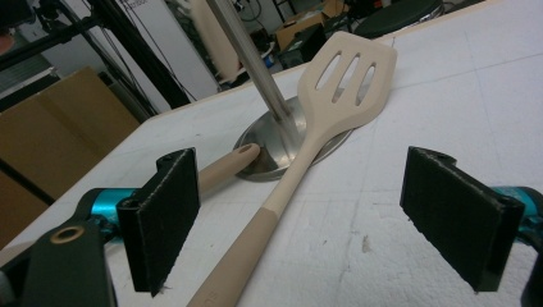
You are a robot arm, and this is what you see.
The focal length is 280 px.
(1) Please determine whether the point at 511,140 is closer to the camera than the point at 172,17.
Solution: Yes.
(2) Check: the point at 306,44 nearer than 40 inches to camera?
Solution: No.
(3) Find the distance between the point at 387,78 and the camera.
Solution: Depth: 9.8 inches.
